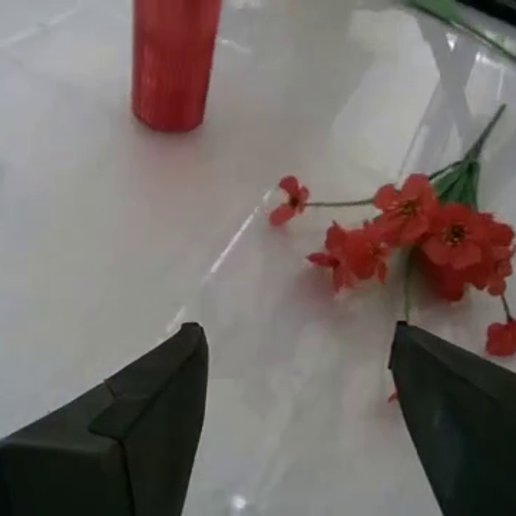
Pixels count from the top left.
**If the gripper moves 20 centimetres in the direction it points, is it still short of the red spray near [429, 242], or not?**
No.

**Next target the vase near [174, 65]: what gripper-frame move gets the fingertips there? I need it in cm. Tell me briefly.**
6.4 centimetres left, 7.2 centimetres up and 21.3 centimetres forward, gripper frame.

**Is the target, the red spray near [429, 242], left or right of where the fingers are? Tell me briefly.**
Right, I think.

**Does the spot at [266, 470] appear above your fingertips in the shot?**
No.

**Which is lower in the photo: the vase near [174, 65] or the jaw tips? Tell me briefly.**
The jaw tips are lower in the photo.

